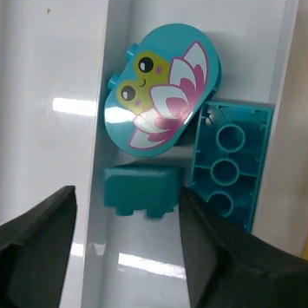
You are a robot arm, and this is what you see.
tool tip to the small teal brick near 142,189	13mm
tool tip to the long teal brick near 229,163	51mm
